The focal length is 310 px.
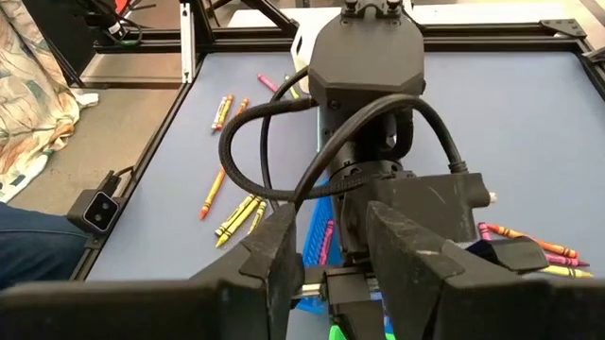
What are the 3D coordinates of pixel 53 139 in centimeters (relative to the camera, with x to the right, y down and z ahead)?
(-140.4, -16.7, 172.9)

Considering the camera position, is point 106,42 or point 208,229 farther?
point 106,42

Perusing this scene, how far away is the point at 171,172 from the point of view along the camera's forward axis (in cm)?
47.9

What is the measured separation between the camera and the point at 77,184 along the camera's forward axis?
154.3 cm

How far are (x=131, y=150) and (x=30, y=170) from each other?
1.715 ft

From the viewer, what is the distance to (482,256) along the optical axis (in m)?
0.179

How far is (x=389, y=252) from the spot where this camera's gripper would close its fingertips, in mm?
30

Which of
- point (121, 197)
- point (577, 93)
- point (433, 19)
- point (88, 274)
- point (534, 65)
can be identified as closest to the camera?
point (88, 274)

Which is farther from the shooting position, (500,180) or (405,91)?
(500,180)

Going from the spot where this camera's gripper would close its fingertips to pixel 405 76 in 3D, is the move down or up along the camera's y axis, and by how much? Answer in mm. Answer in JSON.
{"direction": "up", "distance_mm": 65}

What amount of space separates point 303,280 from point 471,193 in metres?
0.103

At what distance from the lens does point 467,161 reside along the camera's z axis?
43.9 cm

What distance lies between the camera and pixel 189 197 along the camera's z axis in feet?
1.465

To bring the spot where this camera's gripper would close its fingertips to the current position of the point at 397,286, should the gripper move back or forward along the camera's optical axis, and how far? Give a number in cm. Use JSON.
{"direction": "back", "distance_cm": 3.0}

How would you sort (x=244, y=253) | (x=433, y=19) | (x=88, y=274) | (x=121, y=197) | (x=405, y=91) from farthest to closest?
(x=433, y=19) > (x=121, y=197) > (x=88, y=274) > (x=405, y=91) > (x=244, y=253)

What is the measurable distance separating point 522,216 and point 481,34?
0.413 meters

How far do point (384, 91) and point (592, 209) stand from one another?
40.2cm

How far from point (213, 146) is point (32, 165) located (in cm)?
169.6

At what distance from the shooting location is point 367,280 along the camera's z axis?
0.587 ft

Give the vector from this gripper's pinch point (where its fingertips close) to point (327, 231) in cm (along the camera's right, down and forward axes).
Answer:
(2.4, 6.0, 27.4)

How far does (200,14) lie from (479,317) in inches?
27.34

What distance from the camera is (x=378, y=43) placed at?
0.534ft

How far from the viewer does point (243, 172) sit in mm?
464

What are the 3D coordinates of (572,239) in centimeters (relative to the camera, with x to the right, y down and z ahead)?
(31.9, 8.3, 35.7)

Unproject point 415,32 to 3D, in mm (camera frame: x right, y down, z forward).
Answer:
(62, -74, 165)

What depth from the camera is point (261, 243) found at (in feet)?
0.242

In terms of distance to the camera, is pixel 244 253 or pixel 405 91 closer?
pixel 244 253
